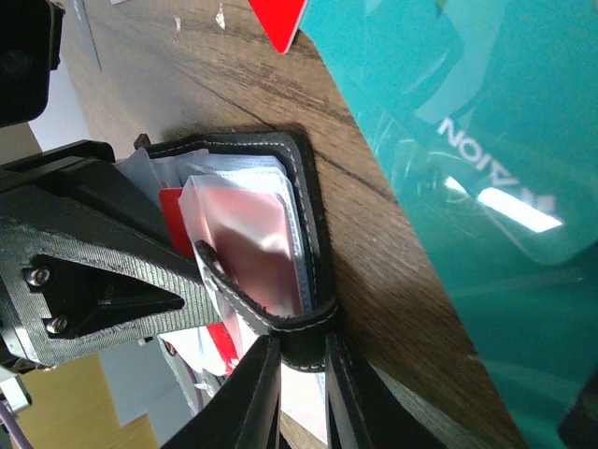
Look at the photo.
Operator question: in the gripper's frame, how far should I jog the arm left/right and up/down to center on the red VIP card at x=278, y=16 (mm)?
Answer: 5 mm to the left, then 78 mm up
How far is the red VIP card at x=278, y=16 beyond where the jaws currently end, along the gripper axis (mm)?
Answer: approximately 9 mm
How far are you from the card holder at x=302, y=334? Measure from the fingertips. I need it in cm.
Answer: approximately 1.0 cm
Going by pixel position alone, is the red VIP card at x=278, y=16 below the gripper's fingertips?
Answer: no
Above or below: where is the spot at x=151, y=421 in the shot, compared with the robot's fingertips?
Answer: below
